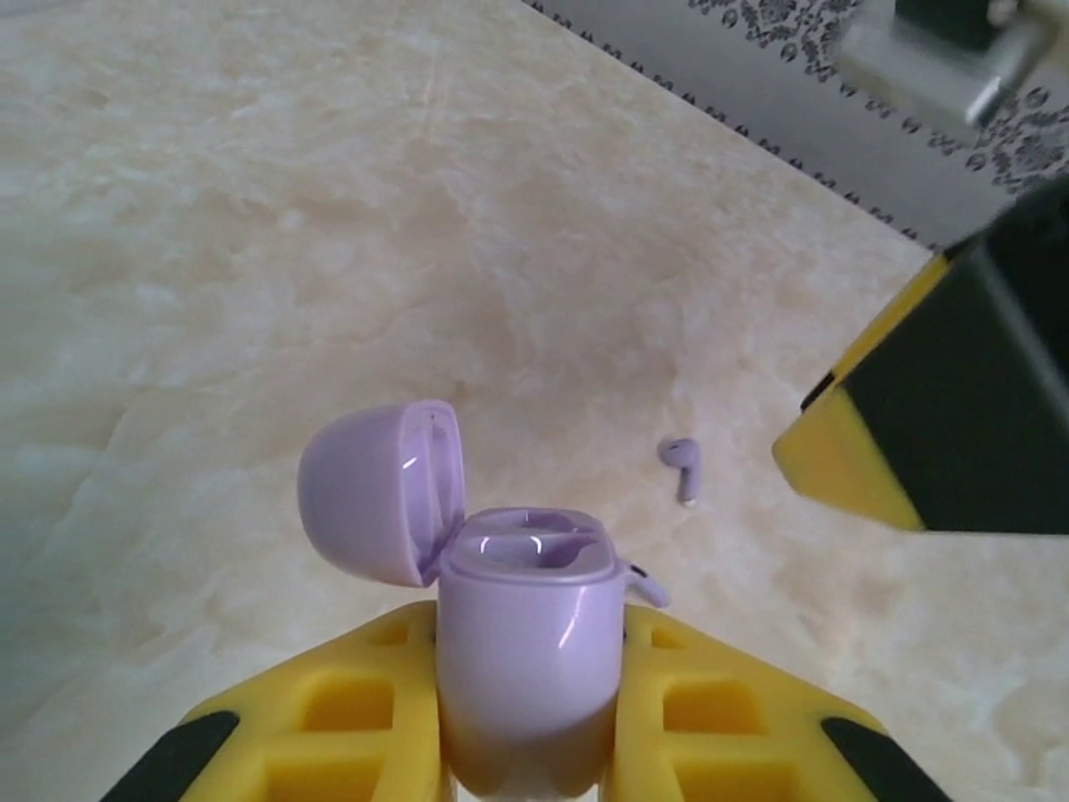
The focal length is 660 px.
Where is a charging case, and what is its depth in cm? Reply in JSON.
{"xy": [515, 684], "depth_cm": 6.8}
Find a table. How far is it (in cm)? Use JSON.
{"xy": [251, 249], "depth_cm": 31.7}
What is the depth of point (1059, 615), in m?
0.324
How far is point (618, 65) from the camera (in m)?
0.549
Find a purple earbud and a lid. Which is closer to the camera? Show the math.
Purple earbud: pixel (687, 466), depth ≈ 30.8 cm
Lid: pixel (376, 493), depth ≈ 7.6 cm
Depths: 7.6 < 30.8
Closer: lid
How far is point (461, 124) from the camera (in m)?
0.431
